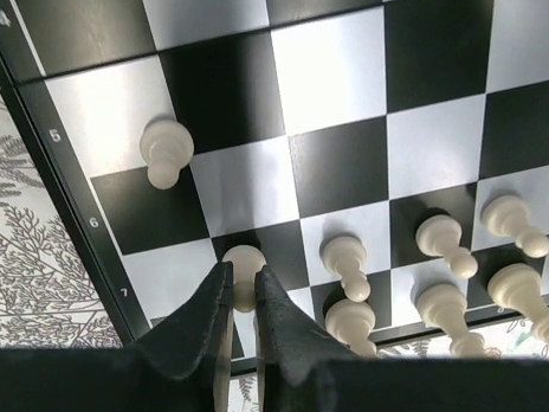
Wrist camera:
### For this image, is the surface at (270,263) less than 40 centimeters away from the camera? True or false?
true

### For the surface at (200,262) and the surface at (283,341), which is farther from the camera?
the surface at (200,262)

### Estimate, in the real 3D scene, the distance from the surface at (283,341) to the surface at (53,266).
approximately 12.8 centimeters

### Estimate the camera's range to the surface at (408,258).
approximately 17.8 centimeters

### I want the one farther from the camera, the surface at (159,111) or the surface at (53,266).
the surface at (53,266)

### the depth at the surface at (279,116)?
approximately 14.1 centimeters

